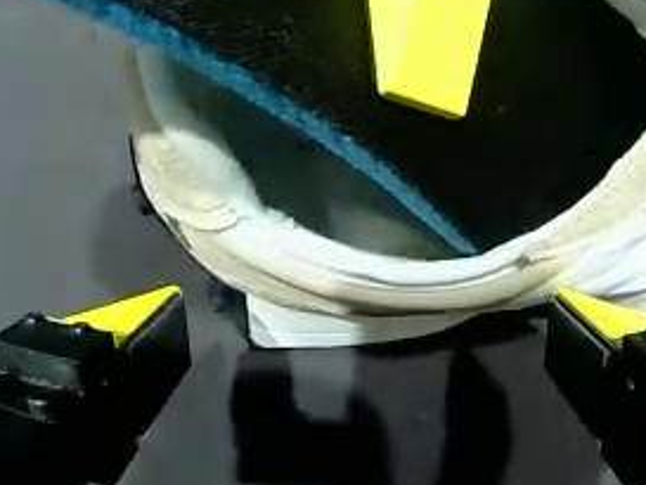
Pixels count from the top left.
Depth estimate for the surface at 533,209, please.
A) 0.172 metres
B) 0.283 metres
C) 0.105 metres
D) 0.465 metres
C)
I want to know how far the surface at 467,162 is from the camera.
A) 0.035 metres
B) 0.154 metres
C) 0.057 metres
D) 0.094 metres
D)
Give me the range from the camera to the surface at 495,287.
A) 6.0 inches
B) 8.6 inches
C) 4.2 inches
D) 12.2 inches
C)
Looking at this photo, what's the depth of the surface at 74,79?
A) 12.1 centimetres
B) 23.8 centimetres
B)
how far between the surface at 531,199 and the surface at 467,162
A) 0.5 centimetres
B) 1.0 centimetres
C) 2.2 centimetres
C)
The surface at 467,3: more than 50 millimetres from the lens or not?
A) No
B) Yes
B)
